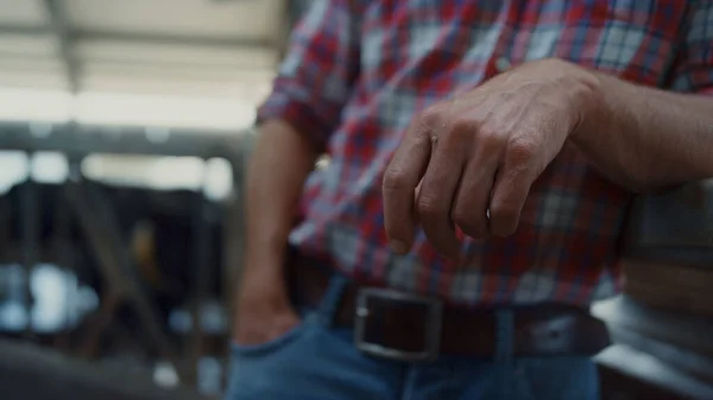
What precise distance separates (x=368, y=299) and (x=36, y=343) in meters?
1.44

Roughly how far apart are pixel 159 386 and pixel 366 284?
3.99 ft

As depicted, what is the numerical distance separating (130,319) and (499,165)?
174cm

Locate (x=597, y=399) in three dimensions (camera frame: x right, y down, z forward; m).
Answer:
(0.17, 0.14, 0.48)

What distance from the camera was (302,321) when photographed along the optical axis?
2.39 feet

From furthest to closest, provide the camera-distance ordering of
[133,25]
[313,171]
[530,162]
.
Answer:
1. [133,25]
2. [313,171]
3. [530,162]

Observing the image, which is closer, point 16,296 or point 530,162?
point 530,162

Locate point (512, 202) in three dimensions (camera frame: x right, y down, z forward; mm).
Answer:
(85, 1, 377)

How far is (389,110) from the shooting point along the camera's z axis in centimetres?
67

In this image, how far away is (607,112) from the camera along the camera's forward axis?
1.44ft

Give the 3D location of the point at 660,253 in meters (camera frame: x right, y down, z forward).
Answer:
(0.19, 0.03, 0.43)

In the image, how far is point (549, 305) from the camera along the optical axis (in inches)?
22.2

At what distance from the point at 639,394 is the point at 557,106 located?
0.61 feet

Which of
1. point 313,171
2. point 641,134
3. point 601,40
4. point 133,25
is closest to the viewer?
point 641,134

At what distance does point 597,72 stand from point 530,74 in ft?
0.19

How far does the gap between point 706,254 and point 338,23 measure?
1.67ft

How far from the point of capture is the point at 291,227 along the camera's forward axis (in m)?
0.79

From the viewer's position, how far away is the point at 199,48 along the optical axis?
1757 millimetres

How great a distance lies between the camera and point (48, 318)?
1.86 m

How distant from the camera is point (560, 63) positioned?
0.44 metres

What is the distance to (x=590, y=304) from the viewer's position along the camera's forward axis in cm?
52

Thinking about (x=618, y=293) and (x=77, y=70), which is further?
(x=77, y=70)

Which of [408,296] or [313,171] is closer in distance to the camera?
[408,296]
